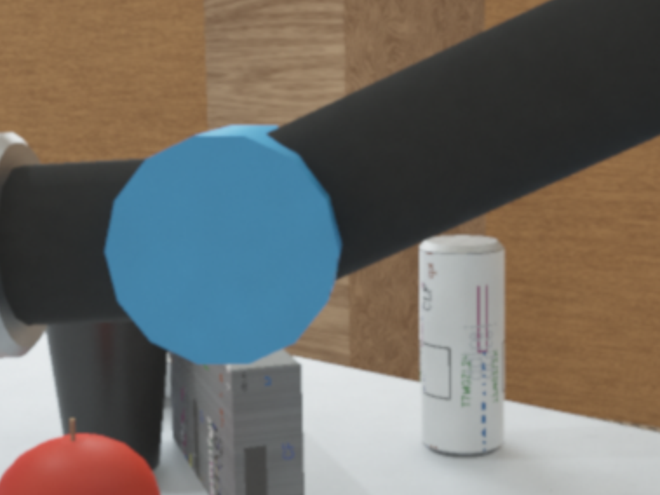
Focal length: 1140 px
As for the can near <462, 345> and the box near <244, 438>, the farther away is the can.
In camera coordinates, the surface at <631, 121> has a depth of 33.0 cm.
As the crow flies, the box near <244, 438> to the can near <462, 345> is 17.3 cm.
The surface at <164, 359> appears at a camera distance of 69.8 cm.
